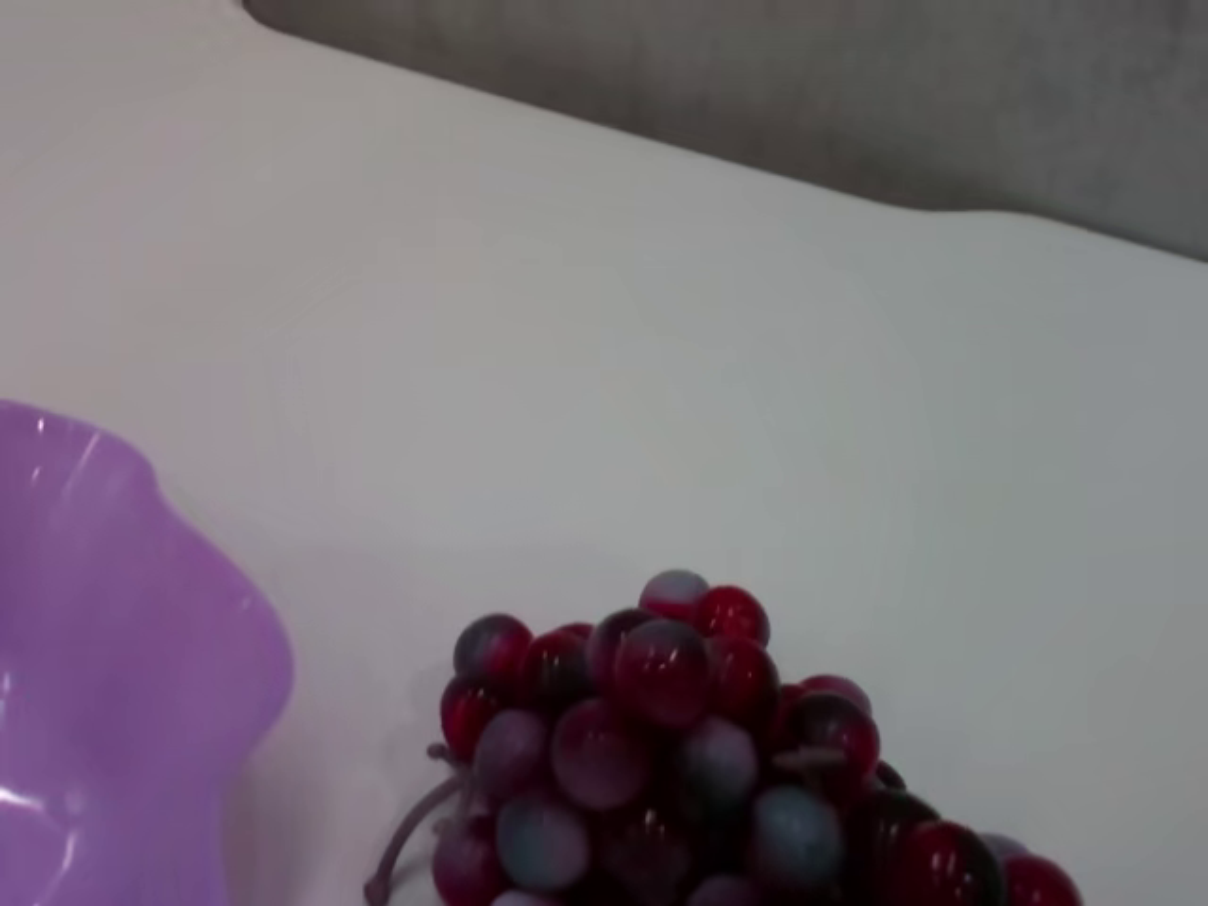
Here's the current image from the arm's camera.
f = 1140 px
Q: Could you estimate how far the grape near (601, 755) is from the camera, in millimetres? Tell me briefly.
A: In camera coordinates, the grape near (601, 755) has a depth of 205 millimetres.
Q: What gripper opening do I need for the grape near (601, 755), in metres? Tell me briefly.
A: The physical width of the grape near (601, 755) comes out to 0.020 metres.
